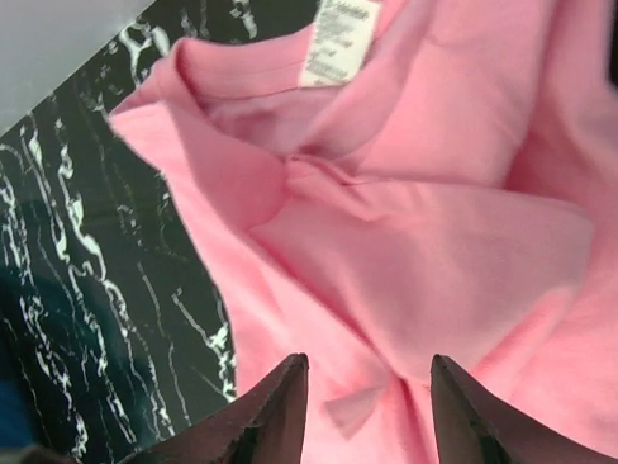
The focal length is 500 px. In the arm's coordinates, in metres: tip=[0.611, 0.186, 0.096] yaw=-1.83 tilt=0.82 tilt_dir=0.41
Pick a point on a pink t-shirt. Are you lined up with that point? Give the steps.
Pink t-shirt: at (451, 203)
Spot straight below the gripper: (425, 332)
Gap right in the picture ≈ 0.003 m
Gap up in the picture ≈ 0.045 m
Picture right, in the arm's axes = (cos(yaw), sin(yaw)) = (cos(-1.83), sin(-1.83)) = (-0.256, -0.967)
Picture up, in the arm's axes = (-sin(yaw), cos(yaw)) = (0.967, -0.256)
Move = gap right × picture right + gap up × picture up = 0.003 × (-0.256, -0.967) + 0.045 × (0.967, -0.256) = (0.043, -0.014) m
Target = tip + move = (0.611, 0.186) + (0.043, -0.014) = (0.654, 0.172) m
Length of the move = √(0.043² + (-0.014)²) = 0.045 m
Lined up (within 0.02 m)? 0.045 ≥ 0.02, so no
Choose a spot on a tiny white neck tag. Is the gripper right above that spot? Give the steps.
Tiny white neck tag: at (345, 23)
Spot straight below the gripper: (425, 332)
Gap right in the picture ≈ -0.055 m
Gap up in the picture ≈ 0.116 m
Picture right, in the arm's axes = (cos(yaw), sin(yaw)) = (cos(-1.83), sin(-1.83)) = (-0.256, -0.967)
Picture up, in the arm's axes = (-sin(yaw), cos(yaw)) = (0.967, -0.256)
Move = gap right × picture right + gap up × picture up = -0.055 × (-0.256, -0.967) + 0.116 × (0.967, -0.256) = (0.126, 0.023) m
Target = tip + move = (0.611, 0.186) + (0.126, 0.023) = (0.737, 0.209) m
Length of the move = √(0.126² + 0.023²) = 0.128 m
Lined up (within 0.02 m)? 0.128 ≥ 0.02, so no
